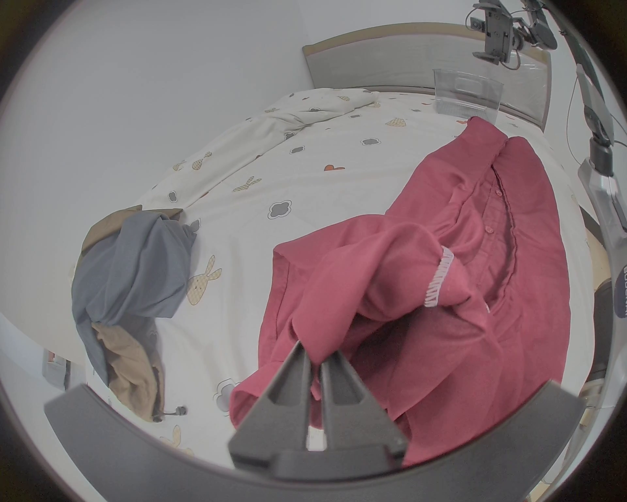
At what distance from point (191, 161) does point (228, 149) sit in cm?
16.5

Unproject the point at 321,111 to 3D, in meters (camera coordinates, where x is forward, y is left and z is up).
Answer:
(0.499, -0.028, 0.501)

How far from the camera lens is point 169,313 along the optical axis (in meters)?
0.212

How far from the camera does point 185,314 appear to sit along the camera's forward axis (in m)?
0.208

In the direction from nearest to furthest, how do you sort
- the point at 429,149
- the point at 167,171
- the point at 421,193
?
the point at 421,193 < the point at 429,149 < the point at 167,171

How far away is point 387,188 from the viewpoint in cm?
23.4

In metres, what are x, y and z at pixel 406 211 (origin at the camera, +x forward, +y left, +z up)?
(0.182, -0.110, 0.047)

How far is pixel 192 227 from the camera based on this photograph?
0.344 m

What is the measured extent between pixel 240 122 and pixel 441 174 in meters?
1.009

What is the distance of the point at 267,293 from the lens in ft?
0.627

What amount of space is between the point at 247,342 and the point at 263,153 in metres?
0.532

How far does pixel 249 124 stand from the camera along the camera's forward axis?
46.4cm

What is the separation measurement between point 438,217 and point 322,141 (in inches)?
14.99

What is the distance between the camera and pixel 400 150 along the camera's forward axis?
28.9 cm

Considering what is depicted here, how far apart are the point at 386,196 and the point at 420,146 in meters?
0.192

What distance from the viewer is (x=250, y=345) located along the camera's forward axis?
159mm

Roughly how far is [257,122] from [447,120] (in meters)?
0.598

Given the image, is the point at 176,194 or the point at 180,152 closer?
the point at 176,194

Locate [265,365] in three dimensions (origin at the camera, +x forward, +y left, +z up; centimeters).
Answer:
(12.5, 4.1, -9.6)

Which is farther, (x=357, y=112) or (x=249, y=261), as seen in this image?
(x=357, y=112)

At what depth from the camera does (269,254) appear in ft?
0.742

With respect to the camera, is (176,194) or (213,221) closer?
(213,221)

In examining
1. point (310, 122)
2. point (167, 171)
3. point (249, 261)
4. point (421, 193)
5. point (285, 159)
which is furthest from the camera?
point (167, 171)
